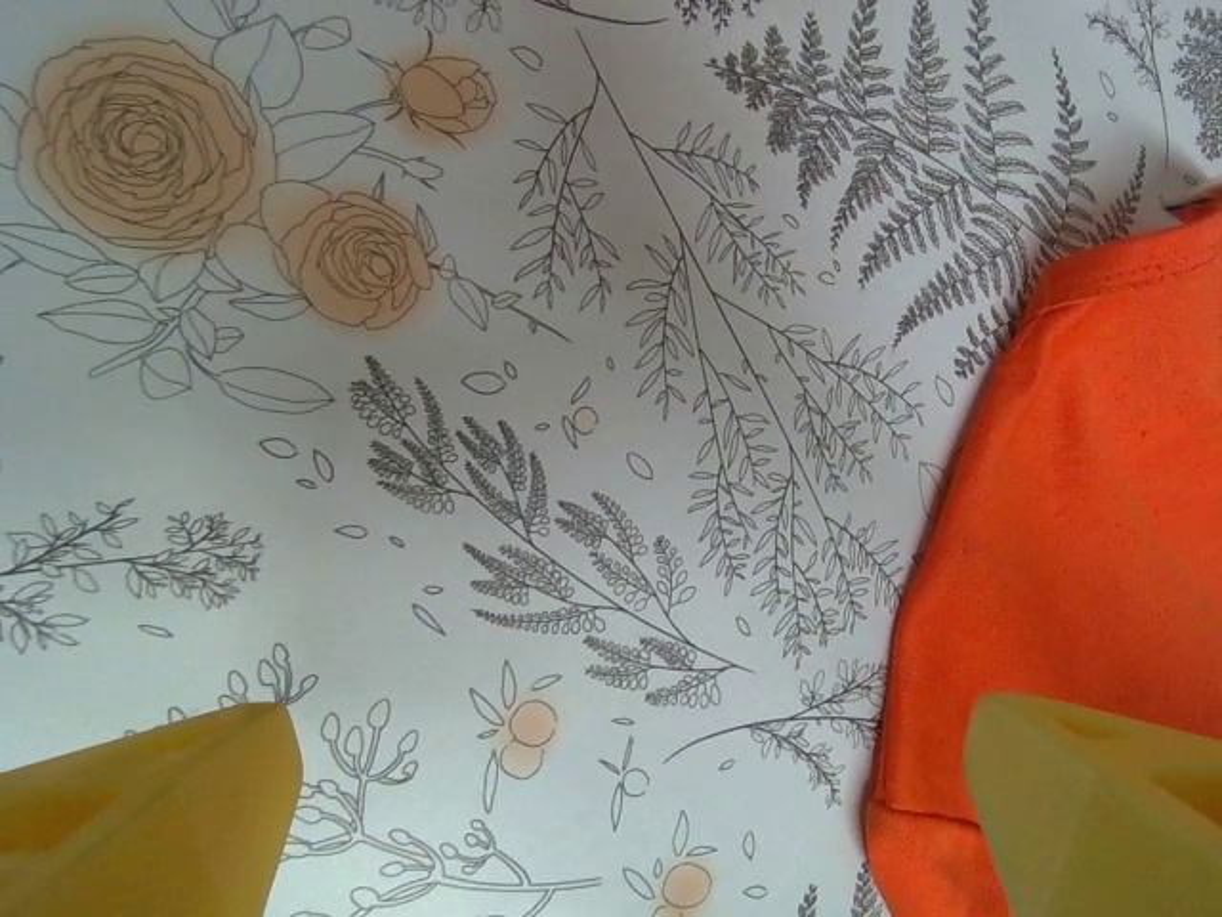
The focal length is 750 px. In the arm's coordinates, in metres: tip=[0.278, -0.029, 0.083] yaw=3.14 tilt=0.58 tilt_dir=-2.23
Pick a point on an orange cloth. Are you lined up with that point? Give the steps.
Orange cloth: pixel (1066, 581)
Where the gripper would land: (506, 621)
Offset right in the image ~ 0.161 m
Offset up in the image ~ -0.003 m
Image right, in the arm's axes = (cos(yaw), sin(yaw)) = (cos(3.14), sin(3.14)) = (-1.000, 0.002)
Image up, in the arm's axes = (-sin(yaw), cos(yaw)) = (-0.002, -1.000)
Move = offset right * image right + offset up * image up = 0.161 * (-1.000, 0.002) + (-0.003) * (-0.002, -1.000) = (-0.161, 0.003) m
Target = tip + move = (0.278, -0.029) + (-0.161, 0.003) = (0.117, -0.026) m
Distance to move = sqrt((-0.161)**2 + 0.003**2) = 0.161 m
Lined up (within 0.02 m)? 0.161 >= 0.02, so no
